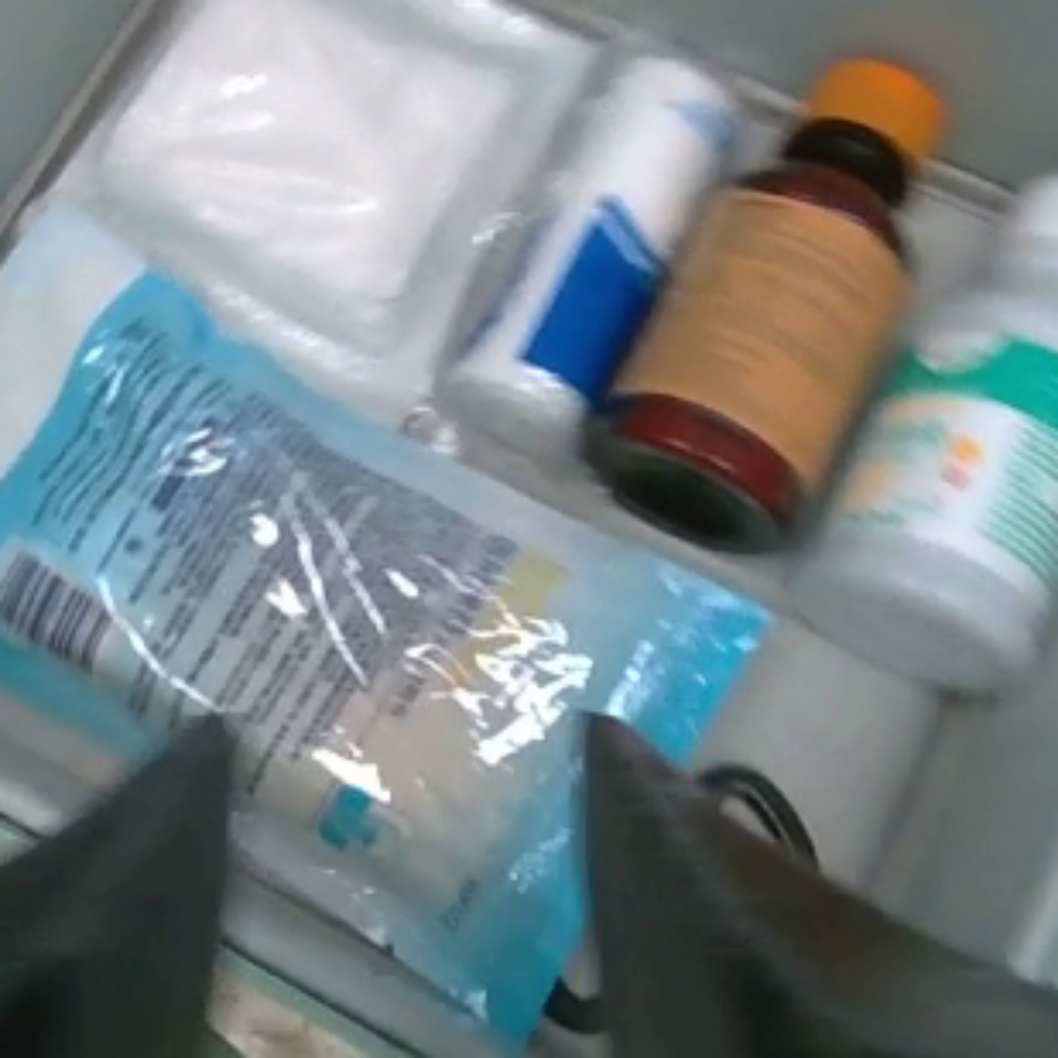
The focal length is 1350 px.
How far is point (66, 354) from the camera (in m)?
0.281
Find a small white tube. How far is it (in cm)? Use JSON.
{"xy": [597, 258], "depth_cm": 27.1}
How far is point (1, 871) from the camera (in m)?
0.099
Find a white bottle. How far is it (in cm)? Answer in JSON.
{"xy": [991, 446], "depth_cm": 24.1}
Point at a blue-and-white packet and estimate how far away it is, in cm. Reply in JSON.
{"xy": [272, 604], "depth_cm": 26.6}
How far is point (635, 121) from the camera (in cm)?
27.8
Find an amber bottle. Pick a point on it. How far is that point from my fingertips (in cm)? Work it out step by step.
Where the fingertips would meet: pixel (405, 748), depth: about 14.9 cm
Amber bottle: pixel (768, 309), depth: about 25.1 cm
Ahead = object depth - fingertip depth = 25.1 - 14.9 = 10.2 cm
Right of the fingertips: about 6.7 cm
Down from the fingertips: about -6.9 cm
Straight-line distance = sqrt(ahead^2 + right^2 + down^2) = sqrt(10.2^2 + 6.7^2 + (-6.9)^2) = 14.0 cm
